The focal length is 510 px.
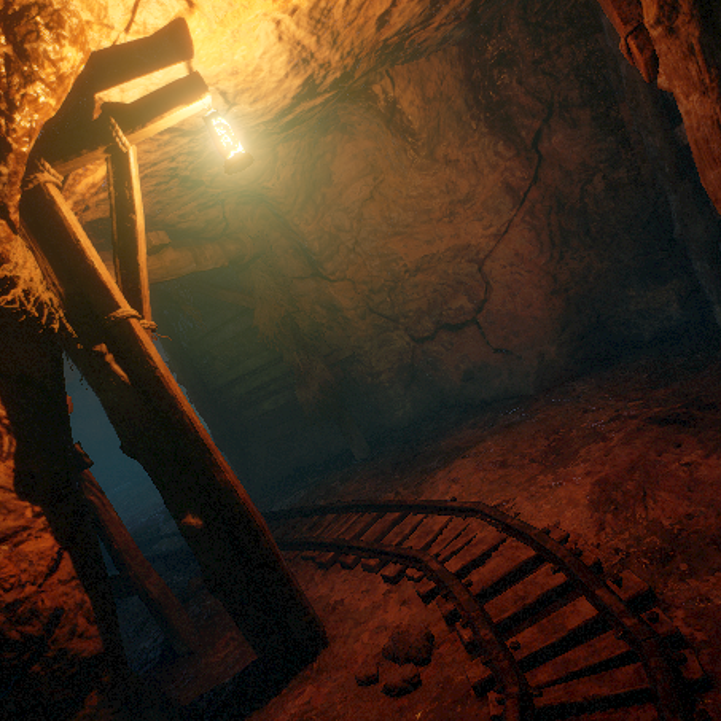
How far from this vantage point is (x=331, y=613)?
14.1 feet

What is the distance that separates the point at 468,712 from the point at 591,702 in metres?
0.68

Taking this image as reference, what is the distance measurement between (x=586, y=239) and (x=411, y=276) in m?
2.49

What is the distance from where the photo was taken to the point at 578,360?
6.82 metres

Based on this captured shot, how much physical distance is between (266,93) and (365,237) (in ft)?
10.3

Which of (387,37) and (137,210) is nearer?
(137,210)

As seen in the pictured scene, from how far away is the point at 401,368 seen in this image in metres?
8.80

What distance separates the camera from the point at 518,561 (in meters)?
3.63

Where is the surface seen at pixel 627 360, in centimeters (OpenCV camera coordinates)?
(343, 1, 642)

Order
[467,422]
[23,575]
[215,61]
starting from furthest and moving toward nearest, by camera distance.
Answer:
[467,422] → [215,61] → [23,575]

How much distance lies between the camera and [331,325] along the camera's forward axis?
8.67 metres

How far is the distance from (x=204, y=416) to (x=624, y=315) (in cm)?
738

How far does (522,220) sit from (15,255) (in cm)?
568

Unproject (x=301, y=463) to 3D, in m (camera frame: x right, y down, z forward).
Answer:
(-1.13, 2.02, 9.81)

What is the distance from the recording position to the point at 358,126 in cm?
712

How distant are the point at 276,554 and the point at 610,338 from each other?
5431mm

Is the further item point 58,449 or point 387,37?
point 387,37

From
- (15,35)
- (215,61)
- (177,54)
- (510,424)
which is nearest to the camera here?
(15,35)

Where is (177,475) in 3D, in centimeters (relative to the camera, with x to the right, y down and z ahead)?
(-134, 85, 375)

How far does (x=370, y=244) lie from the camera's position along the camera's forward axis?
7.90m

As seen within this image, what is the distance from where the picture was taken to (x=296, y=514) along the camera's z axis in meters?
7.15

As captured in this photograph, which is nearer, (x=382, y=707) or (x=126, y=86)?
(x=382, y=707)

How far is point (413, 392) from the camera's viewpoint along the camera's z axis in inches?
351
